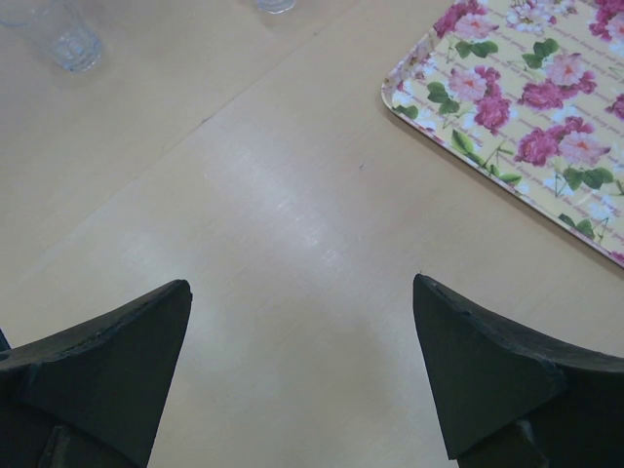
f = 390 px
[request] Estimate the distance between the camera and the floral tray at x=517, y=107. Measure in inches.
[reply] 13.0 in
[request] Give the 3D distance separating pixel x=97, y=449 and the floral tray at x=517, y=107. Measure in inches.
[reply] 14.5 in
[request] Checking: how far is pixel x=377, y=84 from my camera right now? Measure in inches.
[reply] 14.0 in
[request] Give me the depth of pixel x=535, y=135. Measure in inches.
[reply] 12.7 in
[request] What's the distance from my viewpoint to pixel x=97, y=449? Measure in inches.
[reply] 3.4 in
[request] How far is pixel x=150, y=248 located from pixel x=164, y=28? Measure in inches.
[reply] 9.5 in
